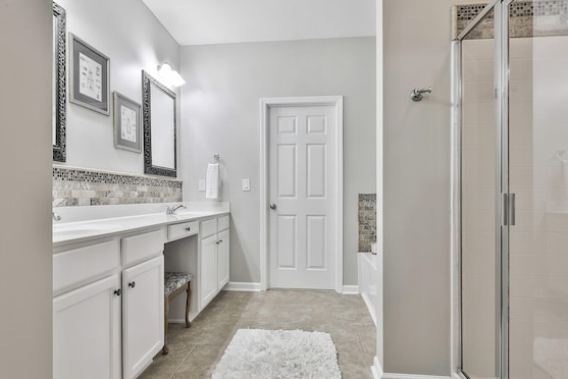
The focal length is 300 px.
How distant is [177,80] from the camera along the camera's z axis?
3026mm

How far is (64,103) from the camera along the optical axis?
69.5 inches

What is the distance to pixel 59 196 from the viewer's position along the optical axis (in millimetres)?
1708

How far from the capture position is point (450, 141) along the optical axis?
158cm

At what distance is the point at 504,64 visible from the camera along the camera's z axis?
130 centimetres

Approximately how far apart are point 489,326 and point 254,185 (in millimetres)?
2336

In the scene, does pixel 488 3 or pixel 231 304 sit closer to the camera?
pixel 488 3

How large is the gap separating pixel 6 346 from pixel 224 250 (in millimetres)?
2621

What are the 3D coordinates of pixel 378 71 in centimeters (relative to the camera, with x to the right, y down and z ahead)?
(52, -64, 168)

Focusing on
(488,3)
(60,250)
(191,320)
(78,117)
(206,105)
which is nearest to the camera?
(60,250)

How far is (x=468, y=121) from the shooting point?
1.51 m

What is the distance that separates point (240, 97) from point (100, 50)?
1395 mm

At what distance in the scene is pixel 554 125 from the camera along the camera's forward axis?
119 cm

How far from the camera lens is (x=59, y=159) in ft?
5.65

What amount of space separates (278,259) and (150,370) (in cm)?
175

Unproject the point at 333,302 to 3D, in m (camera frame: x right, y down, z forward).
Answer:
(0.47, 1.07, 2.85)

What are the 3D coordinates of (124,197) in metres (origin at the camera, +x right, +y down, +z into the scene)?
(-1.21, 0.06, 2.29)

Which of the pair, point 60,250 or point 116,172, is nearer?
point 60,250

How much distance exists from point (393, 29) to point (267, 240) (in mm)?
2267

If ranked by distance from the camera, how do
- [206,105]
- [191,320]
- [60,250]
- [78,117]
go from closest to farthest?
[60,250] < [78,117] < [191,320] < [206,105]

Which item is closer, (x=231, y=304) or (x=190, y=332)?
(x=190, y=332)

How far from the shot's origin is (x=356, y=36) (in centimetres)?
316

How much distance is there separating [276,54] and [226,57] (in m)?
0.54
